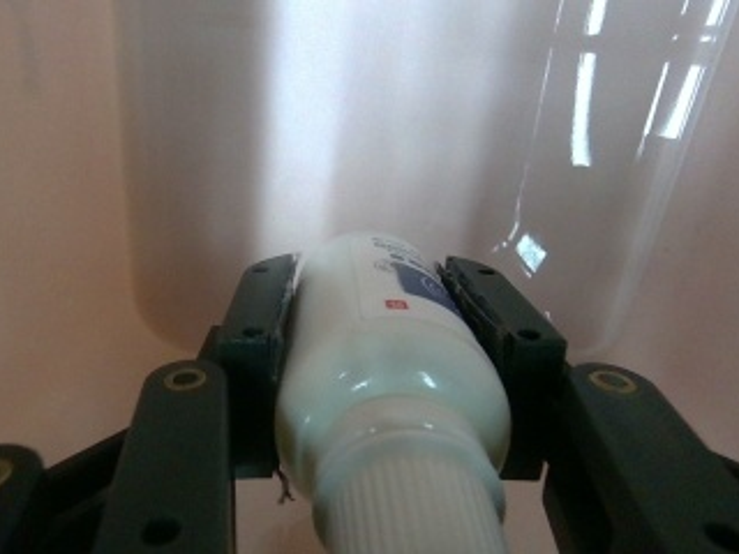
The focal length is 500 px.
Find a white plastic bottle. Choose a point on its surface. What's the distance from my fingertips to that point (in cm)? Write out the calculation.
Where the fingertips would meet: pixel (357, 305), depth ≈ 11.2 cm
White plastic bottle: pixel (391, 418), depth ≈ 6.1 cm
Ahead = object depth - fingertip depth = 6.1 - 11.2 = -5.1 cm
Right of the fingertips ≈ 0.0 cm
Down from the fingertips ≈ 1.1 cm
Distance = sqrt(ahead^2 + right^2 + down^2) = sqrt((-5.1)^2 + 0.0^2 + 1.1^2) = 5.2 cm
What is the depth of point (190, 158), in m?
0.133
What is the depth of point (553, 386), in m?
0.074
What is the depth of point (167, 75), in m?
0.125
